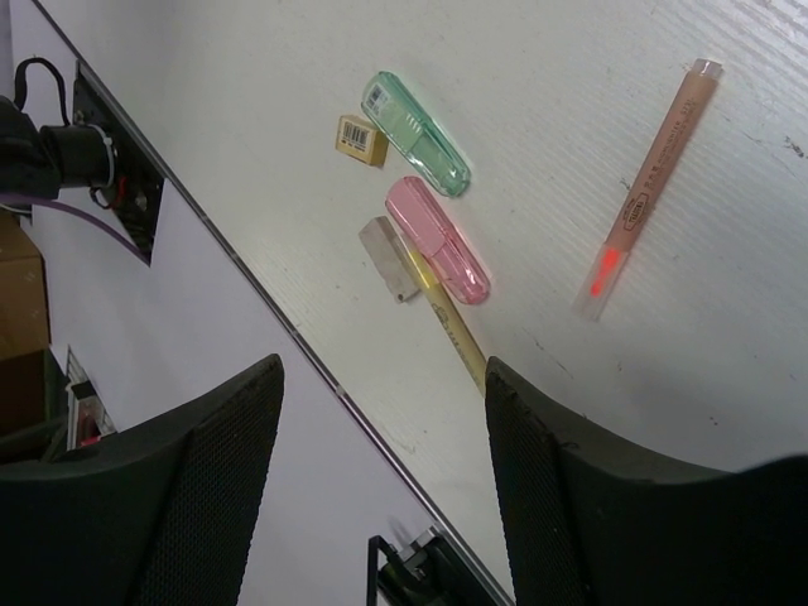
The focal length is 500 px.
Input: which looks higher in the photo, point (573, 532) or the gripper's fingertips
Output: the gripper's fingertips
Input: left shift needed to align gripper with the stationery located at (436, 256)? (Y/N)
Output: N
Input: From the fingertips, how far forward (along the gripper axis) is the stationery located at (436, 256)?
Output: 0.13 m
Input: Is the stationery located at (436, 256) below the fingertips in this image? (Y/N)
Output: N
